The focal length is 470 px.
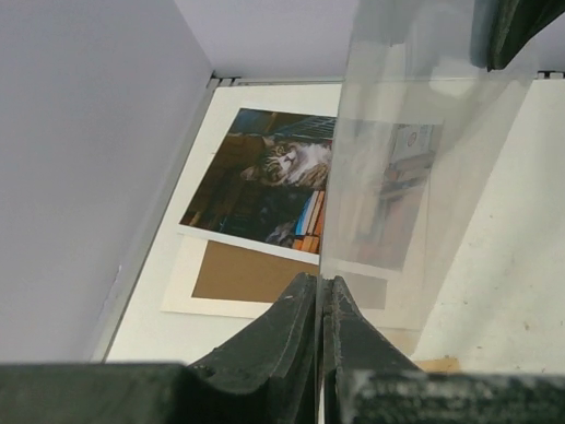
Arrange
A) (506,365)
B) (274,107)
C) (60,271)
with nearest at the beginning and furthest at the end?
(506,365) → (60,271) → (274,107)

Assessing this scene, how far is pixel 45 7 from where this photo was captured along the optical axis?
27.01 inches

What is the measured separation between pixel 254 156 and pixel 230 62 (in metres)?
0.268

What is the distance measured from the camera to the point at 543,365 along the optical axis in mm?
538

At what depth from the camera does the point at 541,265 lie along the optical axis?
600mm

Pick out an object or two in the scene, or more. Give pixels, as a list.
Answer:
- clear pane (413, 159)

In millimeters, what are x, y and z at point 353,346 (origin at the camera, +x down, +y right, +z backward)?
(25, 13, -86)

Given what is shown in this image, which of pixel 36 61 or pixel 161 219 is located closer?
pixel 36 61

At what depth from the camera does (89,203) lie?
30.19 inches

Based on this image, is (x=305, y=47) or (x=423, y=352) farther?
(x=305, y=47)

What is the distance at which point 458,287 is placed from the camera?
623mm

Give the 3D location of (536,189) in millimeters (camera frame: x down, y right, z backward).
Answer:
(-34, 373, -657)

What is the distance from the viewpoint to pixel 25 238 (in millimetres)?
674

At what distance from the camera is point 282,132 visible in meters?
0.877

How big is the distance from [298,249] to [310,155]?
0.181 m

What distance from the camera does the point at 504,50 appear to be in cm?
24.4

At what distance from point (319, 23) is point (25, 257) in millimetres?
606

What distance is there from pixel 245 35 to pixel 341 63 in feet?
0.635
